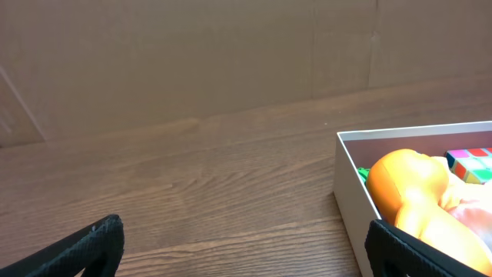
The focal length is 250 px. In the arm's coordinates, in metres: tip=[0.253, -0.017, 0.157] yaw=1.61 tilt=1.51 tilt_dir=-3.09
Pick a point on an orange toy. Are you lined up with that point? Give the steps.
Orange toy: pixel (412, 183)
Where the gripper would land if it went straight down: below the image
Offset right in the image ≈ 0.139 m
Offset up in the image ≈ 0.108 m
Image right, in the arm's axes = (cos(yaw), sin(yaw)) = (cos(1.61), sin(1.61)) = (-0.039, 0.999)
Image up, in the arm's axes = (-sin(yaw), cos(yaw)) = (-0.999, -0.039)
Move = offset right * image right + offset up * image up = 0.139 * (-0.039, 0.999) + 0.108 * (-0.999, -0.039) = (-0.113, 0.135) m
New position = tip + move = (0.253, -0.017) + (-0.113, 0.135) = (0.140, 0.118) m
Distance to move = sqrt((-0.113)^2 + 0.135^2) = 0.176 m
Lined up (within 0.02 m)? 0.176 >= 0.02, so no
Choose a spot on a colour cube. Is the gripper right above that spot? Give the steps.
Colour cube: pixel (469, 161)
Where the gripper would land if it went straight down: below the image
Offset right in the image ≈ 0.237 m
Offset up in the image ≈ 0.163 m
Image right, in the arm's axes = (cos(yaw), sin(yaw)) = (cos(1.61), sin(1.61)) = (-0.039, 0.999)
Image up, in the arm's axes = (-sin(yaw), cos(yaw)) = (-0.999, -0.039)
Move = offset right * image right + offset up * image up = 0.237 * (-0.039, 0.999) + 0.163 * (-0.999, -0.039) = (-0.172, 0.230) m
New position = tip + move = (0.253, -0.017) + (-0.172, 0.230) = (0.081, 0.213) m
Distance to move = sqrt((-0.172)^2 + 0.230^2) = 0.287 m
Lined up (within 0.02 m)? 0.287 >= 0.02, so no
